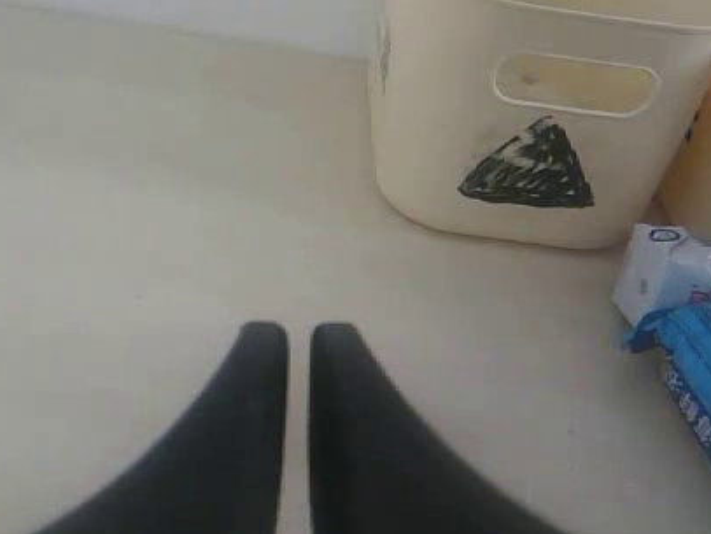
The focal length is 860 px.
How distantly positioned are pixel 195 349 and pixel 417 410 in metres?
0.086

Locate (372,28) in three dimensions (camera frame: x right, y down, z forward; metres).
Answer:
(0.012, -0.162, 0.574)

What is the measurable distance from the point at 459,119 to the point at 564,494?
0.157 metres

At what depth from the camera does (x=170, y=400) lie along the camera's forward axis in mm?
306

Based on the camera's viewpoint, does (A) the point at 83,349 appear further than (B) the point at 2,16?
No

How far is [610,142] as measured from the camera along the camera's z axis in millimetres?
373

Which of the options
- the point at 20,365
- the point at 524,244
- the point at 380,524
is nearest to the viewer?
the point at 380,524

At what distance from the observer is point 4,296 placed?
335 mm

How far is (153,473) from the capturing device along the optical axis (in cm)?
7.9

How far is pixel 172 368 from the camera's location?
319 millimetres

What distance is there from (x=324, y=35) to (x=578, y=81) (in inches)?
7.76

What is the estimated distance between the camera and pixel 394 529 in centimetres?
6.6

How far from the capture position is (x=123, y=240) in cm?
37.8

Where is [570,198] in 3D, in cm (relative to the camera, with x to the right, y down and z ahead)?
(9.8, -3.2, 39.9)

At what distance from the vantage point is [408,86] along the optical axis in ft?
1.244

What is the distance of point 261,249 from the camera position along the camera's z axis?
1.281ft

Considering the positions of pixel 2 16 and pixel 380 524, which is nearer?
pixel 380 524

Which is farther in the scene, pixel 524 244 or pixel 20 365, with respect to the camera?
pixel 524 244

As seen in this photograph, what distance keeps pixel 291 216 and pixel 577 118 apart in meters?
0.141

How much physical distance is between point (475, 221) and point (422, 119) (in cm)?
6.1

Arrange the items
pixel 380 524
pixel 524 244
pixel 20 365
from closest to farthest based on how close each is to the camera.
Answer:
pixel 380 524
pixel 20 365
pixel 524 244

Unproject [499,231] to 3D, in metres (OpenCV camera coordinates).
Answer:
(0.069, -0.017, 0.419)

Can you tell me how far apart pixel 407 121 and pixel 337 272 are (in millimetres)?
76
